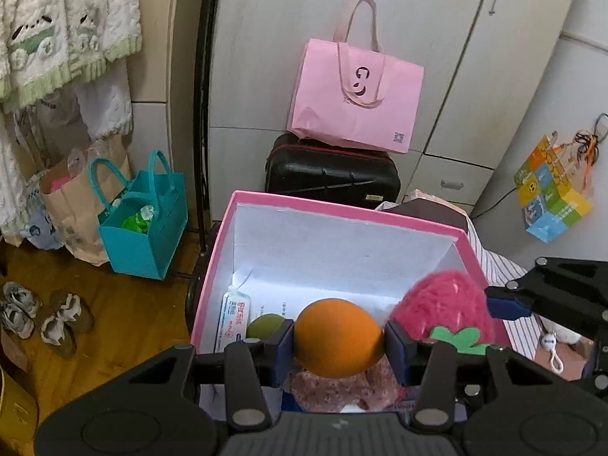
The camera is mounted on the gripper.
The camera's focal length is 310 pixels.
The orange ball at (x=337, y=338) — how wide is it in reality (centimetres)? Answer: My estimate is 3.8 centimetres.
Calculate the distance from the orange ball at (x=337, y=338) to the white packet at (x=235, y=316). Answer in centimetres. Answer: They're about 13.0 centimetres apart.
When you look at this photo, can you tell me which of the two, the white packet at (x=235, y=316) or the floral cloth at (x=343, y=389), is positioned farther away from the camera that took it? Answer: I think the white packet.
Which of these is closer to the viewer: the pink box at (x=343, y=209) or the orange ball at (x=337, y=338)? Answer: The orange ball is nearer.
